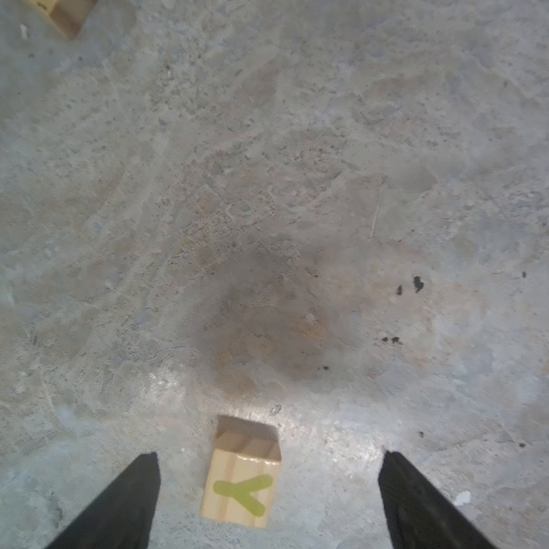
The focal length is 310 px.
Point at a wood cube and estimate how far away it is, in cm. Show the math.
Location: (247, 458)
Endpoints: (209, 472), (275, 486)
Span in the image = sqrt((275 - 209)**2 + (486 - 472)**2) = 67 px
Physical span ~ 2.9 cm
Distance = focal length * physical span / span in the image = 310 * 2.9 / 67 = 13.4 cm
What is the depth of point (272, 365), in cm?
14.0
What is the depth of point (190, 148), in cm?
12.8
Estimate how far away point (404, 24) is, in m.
0.126
